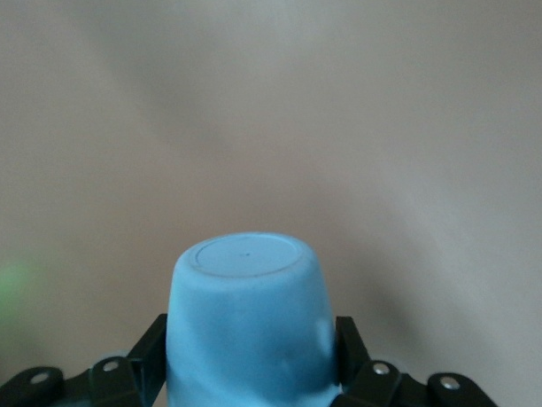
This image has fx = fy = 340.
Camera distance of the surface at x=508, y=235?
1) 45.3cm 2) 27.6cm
1
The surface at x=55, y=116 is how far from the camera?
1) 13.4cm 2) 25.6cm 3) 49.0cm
3
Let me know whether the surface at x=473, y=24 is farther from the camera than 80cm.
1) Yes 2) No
2
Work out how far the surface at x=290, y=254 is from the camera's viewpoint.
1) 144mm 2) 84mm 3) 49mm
1
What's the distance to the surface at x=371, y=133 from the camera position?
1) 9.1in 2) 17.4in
2
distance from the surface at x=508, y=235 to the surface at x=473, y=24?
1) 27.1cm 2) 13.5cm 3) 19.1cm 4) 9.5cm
1
